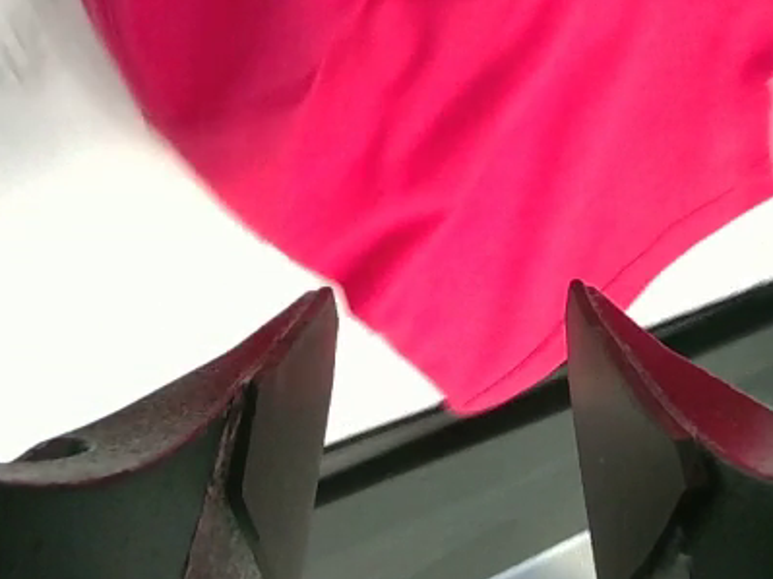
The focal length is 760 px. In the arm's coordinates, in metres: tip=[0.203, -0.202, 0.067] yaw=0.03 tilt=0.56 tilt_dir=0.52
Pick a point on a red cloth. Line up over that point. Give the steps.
Red cloth: pixel (458, 6)
Where the gripper would land: (335, 167)
Error right in the image ≈ 0.034 m
Error up in the image ≈ 0.036 m
Image right, in the arm's axes = (cos(yaw), sin(yaw)) = (cos(0.03), sin(0.03)) = (1.000, 0.030)
Image up, in the arm's axes = (-sin(yaw), cos(yaw)) = (-0.030, 1.000)
Move = error right × image right + error up × image up = 0.034 × (1.000, 0.030) + 0.036 × (-0.030, 1.000) = (0.033, 0.037) m
Goal = tip + move = (0.203, -0.202) + (0.033, 0.037) = (0.236, -0.165) m
Length of the move = √(0.033² + 0.037²) = 0.050 m
Lined up to begin with (within 0.02 m)? 0.050 ≥ 0.02, so no
